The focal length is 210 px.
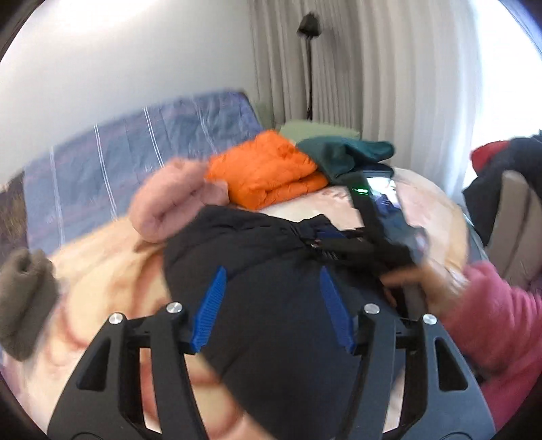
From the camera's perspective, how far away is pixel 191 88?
1.181 m

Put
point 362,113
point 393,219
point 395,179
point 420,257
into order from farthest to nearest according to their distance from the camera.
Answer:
point 362,113, point 395,179, point 393,219, point 420,257

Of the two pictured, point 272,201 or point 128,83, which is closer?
point 272,201

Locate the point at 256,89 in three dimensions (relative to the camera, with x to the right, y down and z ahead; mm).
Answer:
(-126, -1070, 1530)

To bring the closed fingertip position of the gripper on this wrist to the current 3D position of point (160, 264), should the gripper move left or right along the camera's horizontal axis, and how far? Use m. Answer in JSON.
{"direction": "left", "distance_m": 0.206}

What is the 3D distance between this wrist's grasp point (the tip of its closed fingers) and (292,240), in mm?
137

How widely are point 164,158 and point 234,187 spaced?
712 mm

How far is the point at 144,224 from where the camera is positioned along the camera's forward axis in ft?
1.180

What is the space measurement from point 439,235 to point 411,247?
0.296m

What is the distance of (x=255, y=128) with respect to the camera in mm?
1266

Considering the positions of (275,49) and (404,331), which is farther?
(275,49)

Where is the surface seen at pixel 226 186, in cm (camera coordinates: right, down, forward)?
(-10.7, -6.9, 48.5)

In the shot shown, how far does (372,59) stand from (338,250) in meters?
1.262

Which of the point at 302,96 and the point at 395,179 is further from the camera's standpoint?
the point at 302,96

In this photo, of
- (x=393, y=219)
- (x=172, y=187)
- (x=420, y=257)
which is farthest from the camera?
(x=172, y=187)

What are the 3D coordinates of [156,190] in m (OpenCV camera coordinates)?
(-0.242, -0.052, 0.391)

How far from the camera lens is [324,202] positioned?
1.520 ft

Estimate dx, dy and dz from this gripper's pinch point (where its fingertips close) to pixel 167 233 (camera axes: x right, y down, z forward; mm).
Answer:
(-213, 2, 260)

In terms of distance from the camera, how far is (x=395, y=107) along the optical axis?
906mm

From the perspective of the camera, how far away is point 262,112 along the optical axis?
54.86 inches

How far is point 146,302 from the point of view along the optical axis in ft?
0.878

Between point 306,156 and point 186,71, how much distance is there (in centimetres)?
122.3

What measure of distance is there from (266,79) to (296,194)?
4.703 ft

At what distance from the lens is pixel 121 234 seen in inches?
22.54

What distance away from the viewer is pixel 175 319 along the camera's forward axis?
67 mm

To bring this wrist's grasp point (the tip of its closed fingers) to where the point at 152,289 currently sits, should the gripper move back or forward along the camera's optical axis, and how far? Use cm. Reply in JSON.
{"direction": "forward", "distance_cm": 16.2}

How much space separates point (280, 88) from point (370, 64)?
739 millimetres
